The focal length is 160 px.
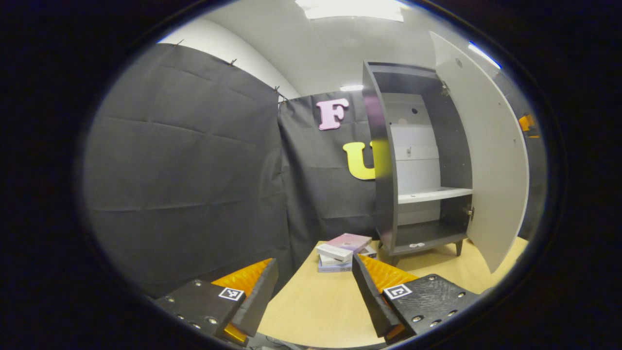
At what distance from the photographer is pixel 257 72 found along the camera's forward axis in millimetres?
1639

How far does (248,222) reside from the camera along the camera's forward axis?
853 millimetres

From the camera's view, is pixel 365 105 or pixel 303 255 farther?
pixel 303 255

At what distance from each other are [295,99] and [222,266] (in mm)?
1692

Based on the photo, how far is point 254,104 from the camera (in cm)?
107.0

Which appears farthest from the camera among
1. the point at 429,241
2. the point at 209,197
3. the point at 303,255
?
the point at 303,255

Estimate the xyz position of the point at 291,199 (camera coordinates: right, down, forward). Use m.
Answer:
(-0.147, 0.192, 1.208)

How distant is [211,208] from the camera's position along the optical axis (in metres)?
0.652

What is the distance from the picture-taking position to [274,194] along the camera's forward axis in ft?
3.693

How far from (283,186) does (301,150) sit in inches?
14.41

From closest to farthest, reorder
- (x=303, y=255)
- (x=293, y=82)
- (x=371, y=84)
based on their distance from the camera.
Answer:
(x=371, y=84) → (x=303, y=255) → (x=293, y=82)

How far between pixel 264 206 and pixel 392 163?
2.769ft

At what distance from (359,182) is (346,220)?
335mm

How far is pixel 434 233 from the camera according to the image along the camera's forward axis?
0.482 metres

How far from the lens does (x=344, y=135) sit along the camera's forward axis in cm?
123.8

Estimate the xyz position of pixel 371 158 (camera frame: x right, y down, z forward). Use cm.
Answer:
(48.2, -16.9, 115.5)

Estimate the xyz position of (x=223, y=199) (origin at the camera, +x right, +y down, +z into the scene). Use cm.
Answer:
(-46.1, 13.3, 73.5)

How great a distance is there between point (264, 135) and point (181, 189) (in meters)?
0.792

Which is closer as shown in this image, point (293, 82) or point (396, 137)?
point (396, 137)

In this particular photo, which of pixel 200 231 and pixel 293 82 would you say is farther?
pixel 293 82

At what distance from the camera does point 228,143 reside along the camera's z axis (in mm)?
815

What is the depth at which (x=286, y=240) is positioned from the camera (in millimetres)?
1101

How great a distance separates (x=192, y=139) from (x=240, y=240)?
2.214 feet
